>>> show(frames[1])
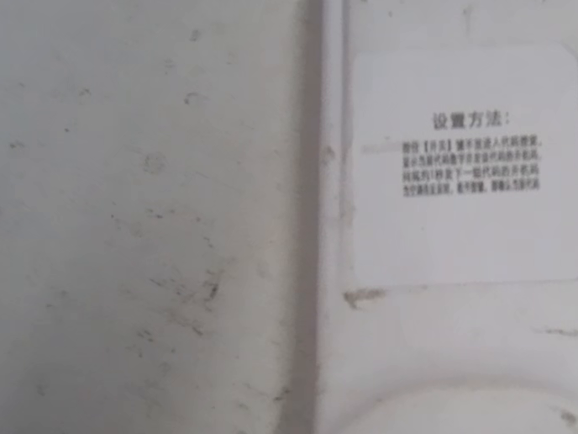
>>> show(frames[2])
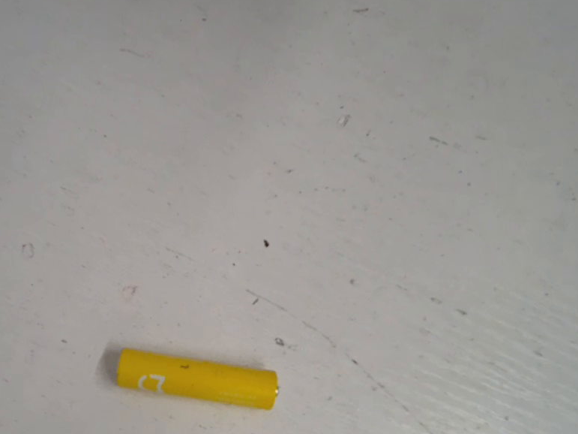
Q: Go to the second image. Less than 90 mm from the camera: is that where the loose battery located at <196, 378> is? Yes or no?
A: no
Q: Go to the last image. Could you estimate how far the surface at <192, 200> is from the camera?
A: Somewhere near 156 mm.
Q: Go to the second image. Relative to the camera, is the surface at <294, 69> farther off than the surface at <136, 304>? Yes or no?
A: yes
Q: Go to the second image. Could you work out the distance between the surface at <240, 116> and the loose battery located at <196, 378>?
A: ~83 mm
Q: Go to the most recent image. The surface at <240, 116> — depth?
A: Maybe 173 mm.
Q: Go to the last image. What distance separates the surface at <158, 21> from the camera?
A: Close to 181 mm.
